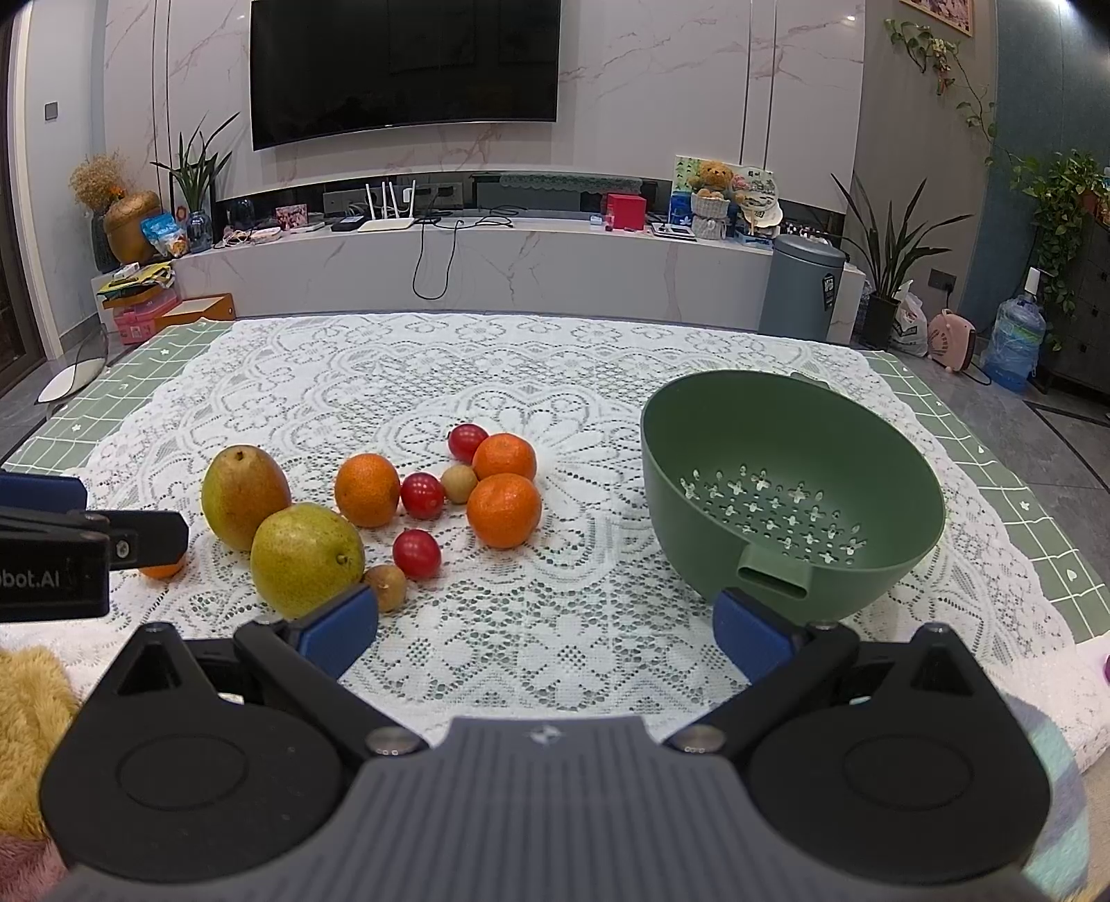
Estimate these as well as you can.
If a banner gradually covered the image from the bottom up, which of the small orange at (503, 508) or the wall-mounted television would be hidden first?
The small orange.
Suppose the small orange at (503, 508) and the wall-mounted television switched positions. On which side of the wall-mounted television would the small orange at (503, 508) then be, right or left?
Left.
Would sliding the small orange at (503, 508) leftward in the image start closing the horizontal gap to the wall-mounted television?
Yes.
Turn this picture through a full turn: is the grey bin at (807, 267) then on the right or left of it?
Right.
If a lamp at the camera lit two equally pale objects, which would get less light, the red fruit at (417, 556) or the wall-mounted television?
The wall-mounted television.
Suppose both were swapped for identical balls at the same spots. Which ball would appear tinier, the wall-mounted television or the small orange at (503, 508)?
The wall-mounted television.
